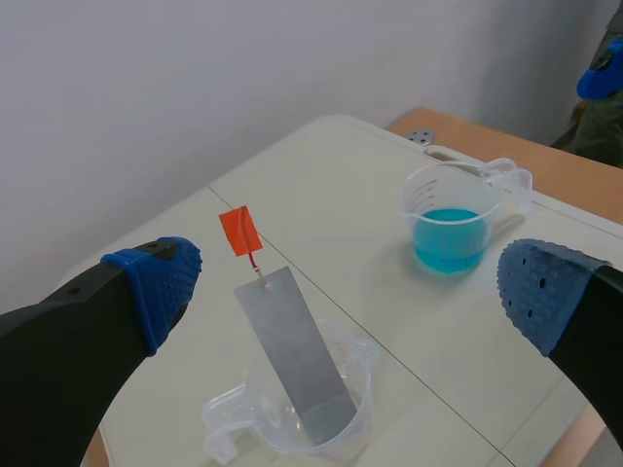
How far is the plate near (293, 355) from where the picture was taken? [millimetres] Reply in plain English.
The distance between the lens and the plate near (293, 355) is 286 millimetres.
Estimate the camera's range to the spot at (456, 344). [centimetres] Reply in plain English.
Looking through the camera, the spot at (456, 344) is about 34.7 centimetres away.
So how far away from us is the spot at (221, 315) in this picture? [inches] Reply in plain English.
The camera sees the spot at (221, 315) at a depth of 17.0 inches.
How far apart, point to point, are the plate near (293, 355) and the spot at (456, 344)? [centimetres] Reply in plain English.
Going straight from the plate near (293, 355) to the spot at (456, 344) covers 15.7 centimetres.
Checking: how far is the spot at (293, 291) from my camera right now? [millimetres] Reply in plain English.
From where the picture was taken, the spot at (293, 291) is about 284 millimetres away.
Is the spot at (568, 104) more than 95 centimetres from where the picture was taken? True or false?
True
